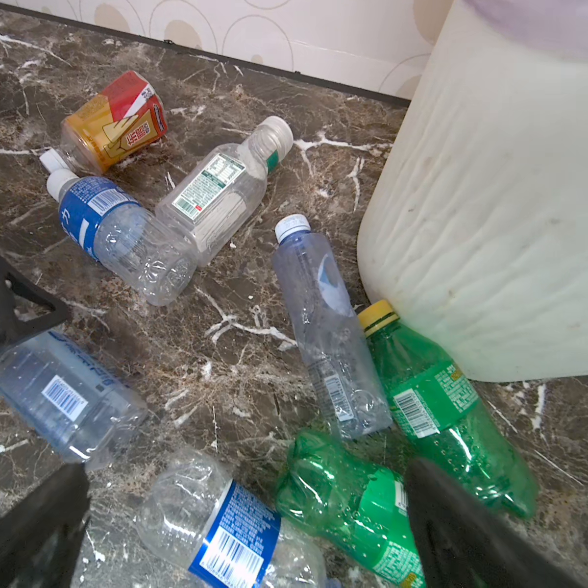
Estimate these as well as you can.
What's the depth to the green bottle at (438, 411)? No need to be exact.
~0.23 meters
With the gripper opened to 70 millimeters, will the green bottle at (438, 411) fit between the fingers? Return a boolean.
true
